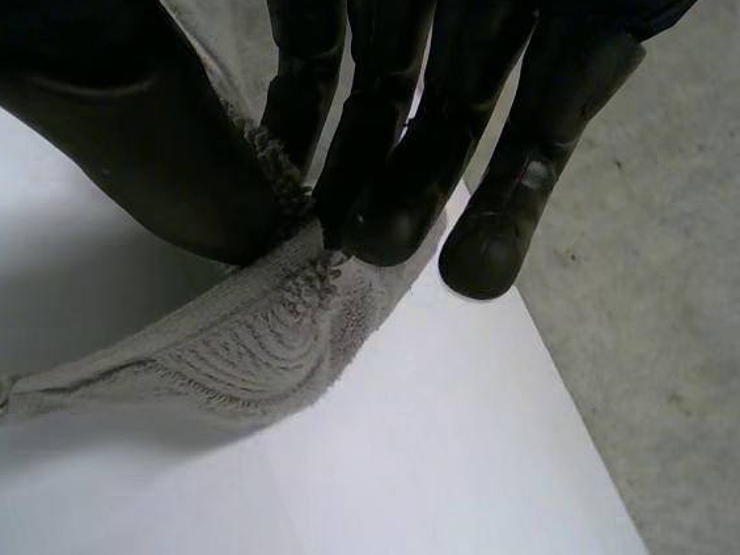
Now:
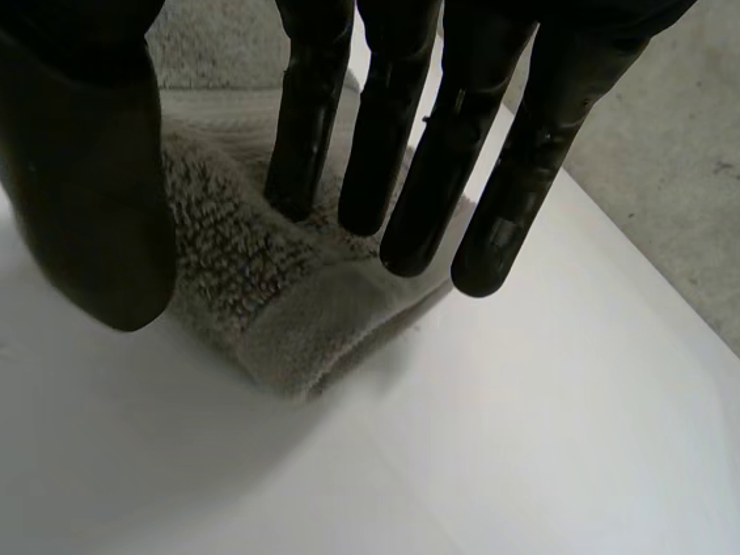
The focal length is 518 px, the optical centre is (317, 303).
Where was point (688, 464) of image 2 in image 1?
out of view
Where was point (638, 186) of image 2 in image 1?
[606, 389]
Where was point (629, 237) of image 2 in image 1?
[587, 428]
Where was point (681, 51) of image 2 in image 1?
[666, 296]
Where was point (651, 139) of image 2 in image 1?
[626, 355]
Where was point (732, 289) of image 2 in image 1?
[660, 501]
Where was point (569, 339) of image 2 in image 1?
out of view
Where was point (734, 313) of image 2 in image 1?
[656, 520]
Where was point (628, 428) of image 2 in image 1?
out of view
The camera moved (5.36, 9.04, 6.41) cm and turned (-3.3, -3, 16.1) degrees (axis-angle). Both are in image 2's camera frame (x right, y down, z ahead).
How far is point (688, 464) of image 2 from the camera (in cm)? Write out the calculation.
Match in image 1: out of view, so can't triangulate
Estimated depth ~ 28.6 cm
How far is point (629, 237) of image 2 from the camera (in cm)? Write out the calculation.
Match in image 1: (587, 428)
Lens distortion: small
Without the rotation = (587, 428) rotated by (3.3, 3, -16.1) degrees = (641, 316)
Parallax in y = 316 - 237 = 79 px
Pixels from centre = 316 - 303 = 13 px
Depth = (focal length * move down - pixels from centre * move ahead) / parallax = (518 * 9.04 - 13 * 6.41) / 79 = (4682.72 - 83.33) / 79 = 4599.39 / 79 = 58.2 cm
